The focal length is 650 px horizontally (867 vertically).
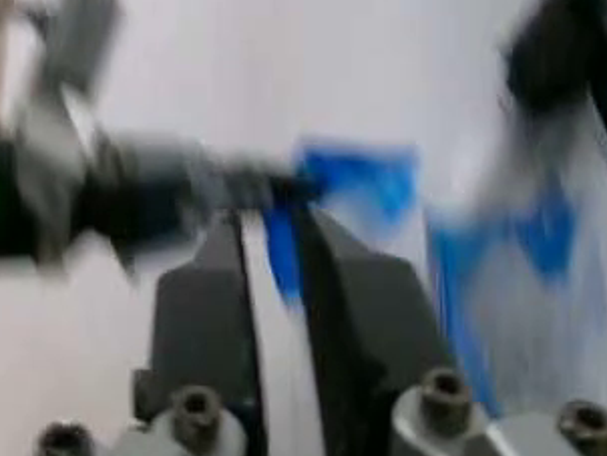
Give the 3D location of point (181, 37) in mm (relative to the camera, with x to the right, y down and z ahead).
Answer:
(-134, -156, 702)

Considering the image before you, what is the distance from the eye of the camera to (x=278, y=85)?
617 millimetres

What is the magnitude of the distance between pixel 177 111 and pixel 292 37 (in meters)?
0.152

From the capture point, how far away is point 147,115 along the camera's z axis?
0.722m

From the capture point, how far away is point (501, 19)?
50.3 centimetres

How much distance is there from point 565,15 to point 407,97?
13.2 cm

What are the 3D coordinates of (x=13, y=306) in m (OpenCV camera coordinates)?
(-0.395, 0.080, 0.838)

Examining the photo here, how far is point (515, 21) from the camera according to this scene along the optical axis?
1.630 ft

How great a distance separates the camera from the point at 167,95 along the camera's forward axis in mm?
704

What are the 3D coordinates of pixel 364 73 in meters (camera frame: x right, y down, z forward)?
(0.048, -0.097, 0.564)

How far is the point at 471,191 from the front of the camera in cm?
46.0

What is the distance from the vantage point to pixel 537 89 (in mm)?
440

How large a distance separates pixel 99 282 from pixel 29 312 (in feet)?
0.487

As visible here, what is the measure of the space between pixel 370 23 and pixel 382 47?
2.2 cm

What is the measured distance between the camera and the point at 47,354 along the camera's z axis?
77.9 centimetres

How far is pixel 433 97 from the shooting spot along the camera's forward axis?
0.526 m
